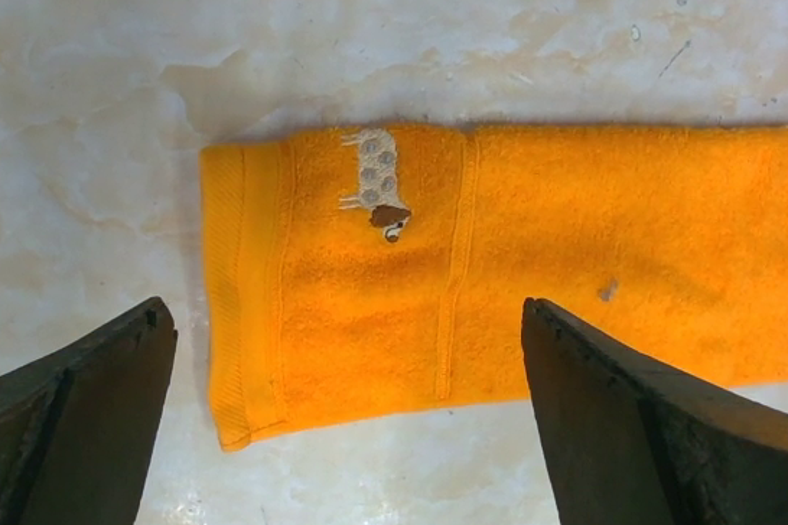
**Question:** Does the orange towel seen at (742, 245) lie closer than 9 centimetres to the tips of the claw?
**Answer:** No

